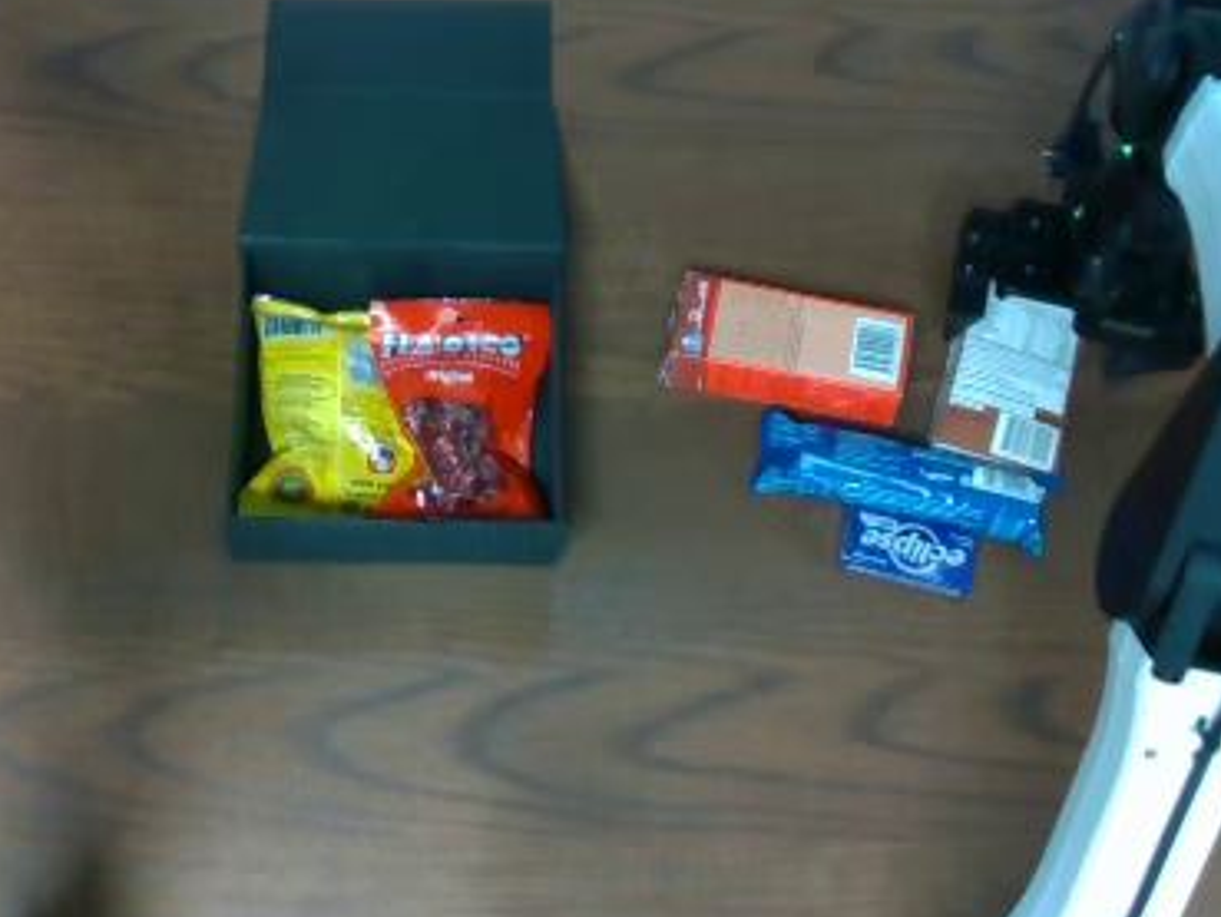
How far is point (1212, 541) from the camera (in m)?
0.570
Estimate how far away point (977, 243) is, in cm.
87.9
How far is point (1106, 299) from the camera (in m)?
0.833
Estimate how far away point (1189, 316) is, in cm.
86.5
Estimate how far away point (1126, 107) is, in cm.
71.7
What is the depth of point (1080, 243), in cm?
81.3
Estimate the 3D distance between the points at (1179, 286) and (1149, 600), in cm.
33.8
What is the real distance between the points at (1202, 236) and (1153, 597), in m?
0.180
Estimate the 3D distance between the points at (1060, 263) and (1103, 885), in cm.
35.8
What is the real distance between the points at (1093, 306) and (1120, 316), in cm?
1.5
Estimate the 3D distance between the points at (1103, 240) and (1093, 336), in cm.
7.6
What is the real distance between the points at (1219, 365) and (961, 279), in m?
0.326
